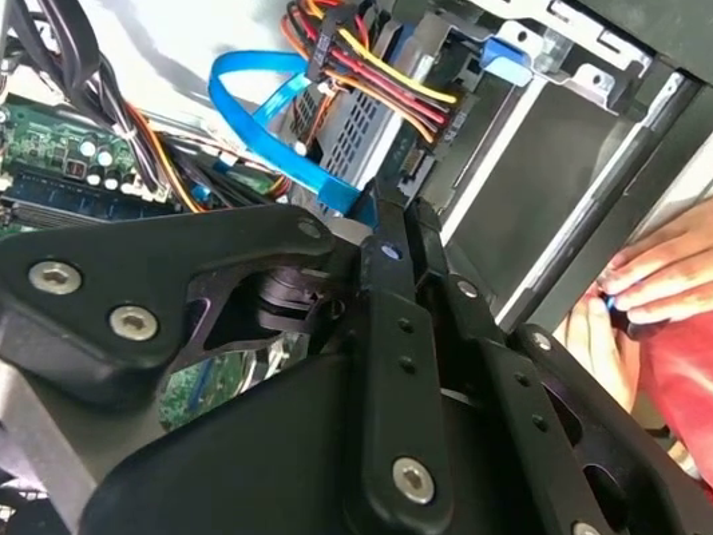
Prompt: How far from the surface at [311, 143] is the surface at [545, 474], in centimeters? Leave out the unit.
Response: 21

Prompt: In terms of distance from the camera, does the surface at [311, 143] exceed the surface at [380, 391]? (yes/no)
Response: yes

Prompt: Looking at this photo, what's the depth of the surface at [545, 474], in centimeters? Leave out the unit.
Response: 8

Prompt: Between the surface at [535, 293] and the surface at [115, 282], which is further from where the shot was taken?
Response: surface at [535, 293]

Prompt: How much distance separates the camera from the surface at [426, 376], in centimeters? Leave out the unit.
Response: 8

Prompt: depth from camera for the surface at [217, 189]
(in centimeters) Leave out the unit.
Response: 27

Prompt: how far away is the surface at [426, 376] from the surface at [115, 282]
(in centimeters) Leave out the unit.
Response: 5

